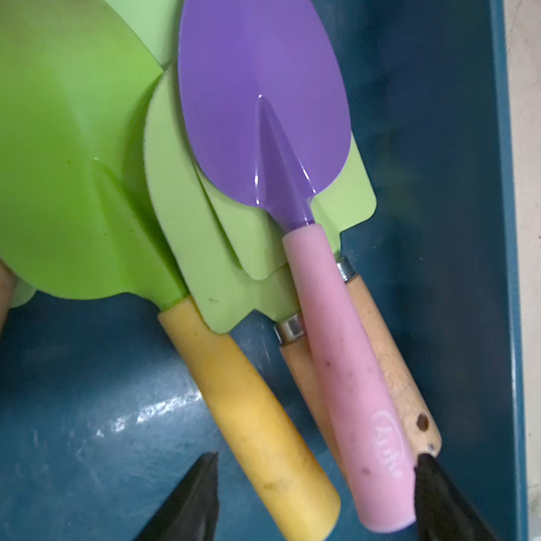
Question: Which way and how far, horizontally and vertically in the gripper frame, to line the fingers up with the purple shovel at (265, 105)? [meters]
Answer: Left 0.021 meters; up 0.070 meters

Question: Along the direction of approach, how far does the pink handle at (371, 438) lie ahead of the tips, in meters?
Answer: Around 0.019 meters

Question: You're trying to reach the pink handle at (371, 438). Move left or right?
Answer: Right

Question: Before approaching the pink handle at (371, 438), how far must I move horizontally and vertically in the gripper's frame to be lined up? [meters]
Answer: Right 0.017 meters; down 0.025 meters

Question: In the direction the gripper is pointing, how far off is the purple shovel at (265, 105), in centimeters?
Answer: Around 7.9 centimeters

